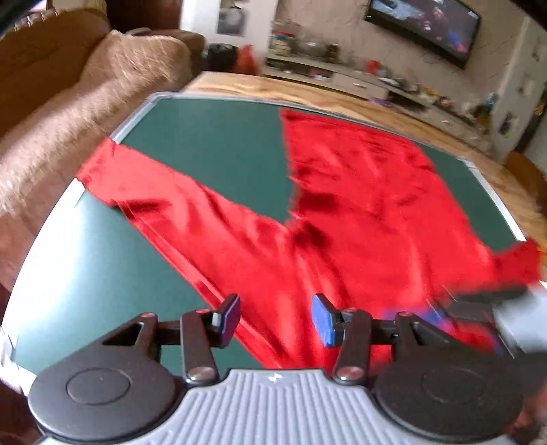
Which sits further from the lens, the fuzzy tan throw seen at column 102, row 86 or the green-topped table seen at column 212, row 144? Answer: the fuzzy tan throw
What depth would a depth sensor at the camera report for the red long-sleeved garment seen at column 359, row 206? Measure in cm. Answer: 31.7cm
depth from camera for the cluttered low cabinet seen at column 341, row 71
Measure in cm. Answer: 167.1cm
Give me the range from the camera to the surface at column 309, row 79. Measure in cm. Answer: 172.8cm
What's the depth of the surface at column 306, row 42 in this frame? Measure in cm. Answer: 159.5cm
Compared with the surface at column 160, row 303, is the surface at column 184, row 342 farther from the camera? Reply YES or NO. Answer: NO
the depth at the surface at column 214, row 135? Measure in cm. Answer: 37.6cm
